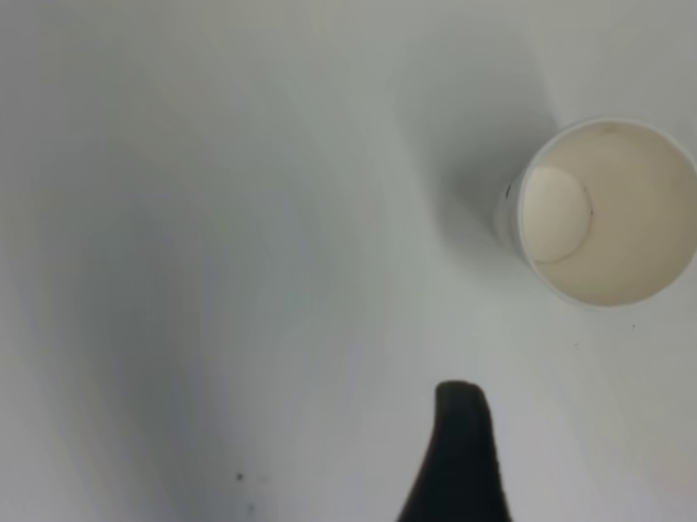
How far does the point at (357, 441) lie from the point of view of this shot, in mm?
485
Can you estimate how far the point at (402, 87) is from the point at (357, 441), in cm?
22.0
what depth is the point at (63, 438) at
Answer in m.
0.480
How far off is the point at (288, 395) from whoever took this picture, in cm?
48.2
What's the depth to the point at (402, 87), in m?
0.470
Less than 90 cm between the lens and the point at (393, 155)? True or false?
true
